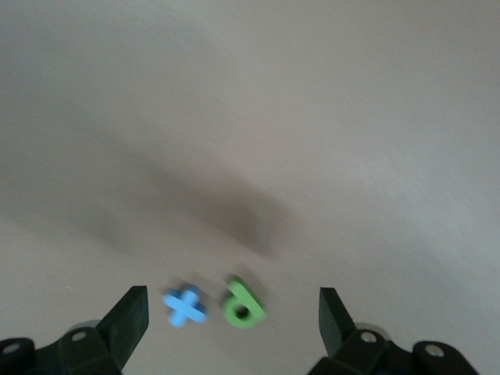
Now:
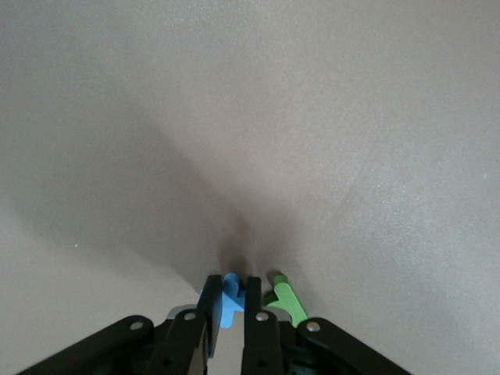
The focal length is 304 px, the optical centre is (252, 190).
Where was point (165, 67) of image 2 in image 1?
[102, 142]
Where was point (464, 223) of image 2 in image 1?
[360, 206]
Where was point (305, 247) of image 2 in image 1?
[243, 251]
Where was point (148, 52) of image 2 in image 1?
[88, 134]
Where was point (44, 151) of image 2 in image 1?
[29, 222]
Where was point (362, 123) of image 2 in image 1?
[259, 149]
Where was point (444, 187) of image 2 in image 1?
[336, 183]
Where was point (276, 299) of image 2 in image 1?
[231, 297]
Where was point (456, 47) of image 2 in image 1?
[311, 80]
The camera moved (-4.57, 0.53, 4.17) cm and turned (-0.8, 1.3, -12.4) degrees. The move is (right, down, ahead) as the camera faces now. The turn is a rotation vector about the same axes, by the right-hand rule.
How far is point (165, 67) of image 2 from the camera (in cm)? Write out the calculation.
Match in image 1: (102, 142)
Lens distortion: small
Corrected for the turn = (102, 142) rotated by (0.8, -1.3, 12.4) degrees = (107, 105)
Shift in x = 107 - 165 = -58 px
Pixels from centre = 107 - 252 = -145 px
Depth = (focal length * move right - pixels from centre * move ahead) / shift = (304 * (-4.57) - (-145) * 4.17) / (-58) = (-1389.28 - (-604.65)) / (-58) = -784.63 / (-58) = 13.5 cm
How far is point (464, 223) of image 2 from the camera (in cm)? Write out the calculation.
Match in image 1: (360, 206)
Lens distortion: small
Corrected for the turn = (360, 206) rotated by (0.8, -1.3, 12.4) degrees = (347, 224)
Shift in x = 347 - 464 = -117 px
Pixels from centre = 347 - 252 = 95 px
Depth = (focal length * move right - pixels from centre * move ahead) / shift = (304 * (-4.57) - 95 * 4.17) / (-117) = (-1389.28 - 396.15) / (-117) = -1785.43 / (-117) = 15.3 cm
